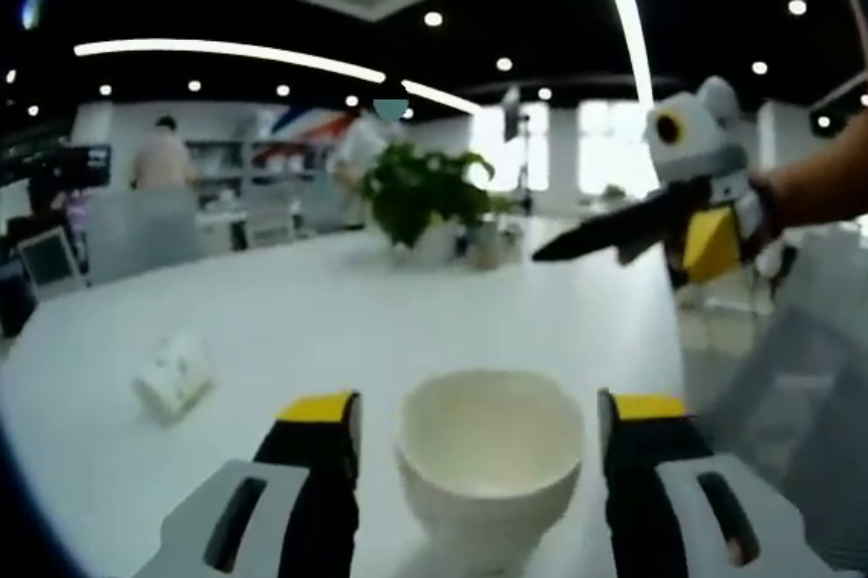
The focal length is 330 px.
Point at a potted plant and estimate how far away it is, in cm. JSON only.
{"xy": [423, 199], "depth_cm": 70.0}
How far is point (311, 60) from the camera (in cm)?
304.5
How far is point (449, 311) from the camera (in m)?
0.513
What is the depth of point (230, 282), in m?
0.594
